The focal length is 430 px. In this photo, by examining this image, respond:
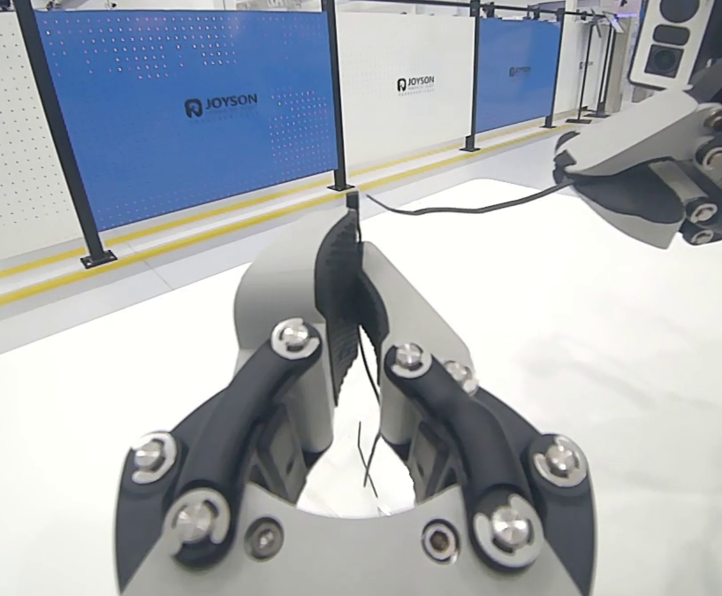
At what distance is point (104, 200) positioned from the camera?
181.0 cm

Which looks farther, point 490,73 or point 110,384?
point 490,73

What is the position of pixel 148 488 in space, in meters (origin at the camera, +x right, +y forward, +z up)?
(-0.034, 0.070, -0.031)

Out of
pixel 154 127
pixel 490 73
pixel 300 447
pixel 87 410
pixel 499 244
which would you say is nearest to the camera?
pixel 300 447

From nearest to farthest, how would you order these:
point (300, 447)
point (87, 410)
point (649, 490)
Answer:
point (300, 447) < point (649, 490) < point (87, 410)

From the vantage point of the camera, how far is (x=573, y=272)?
47.0 cm

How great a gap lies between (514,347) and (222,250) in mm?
1854

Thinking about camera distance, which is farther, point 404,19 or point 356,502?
point 404,19

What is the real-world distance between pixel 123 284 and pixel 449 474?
78.03 inches

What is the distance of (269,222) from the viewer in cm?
231.7

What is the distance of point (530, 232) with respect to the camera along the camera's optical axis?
567 mm

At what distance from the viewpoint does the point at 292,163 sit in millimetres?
2413

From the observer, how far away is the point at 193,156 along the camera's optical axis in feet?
6.567

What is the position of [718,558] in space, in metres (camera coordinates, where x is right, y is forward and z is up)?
(0.180, 0.217, -0.133)

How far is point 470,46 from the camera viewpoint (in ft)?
9.937

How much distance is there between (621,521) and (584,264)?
1.019 feet

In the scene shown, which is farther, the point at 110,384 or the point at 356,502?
the point at 110,384

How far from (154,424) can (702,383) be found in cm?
40.5

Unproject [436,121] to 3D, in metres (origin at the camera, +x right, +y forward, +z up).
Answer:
(0.578, 3.100, 1.344)

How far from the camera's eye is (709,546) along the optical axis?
223mm

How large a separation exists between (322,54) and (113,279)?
1.623 meters

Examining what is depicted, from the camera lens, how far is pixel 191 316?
0.430 meters

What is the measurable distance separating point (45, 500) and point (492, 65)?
3895 millimetres
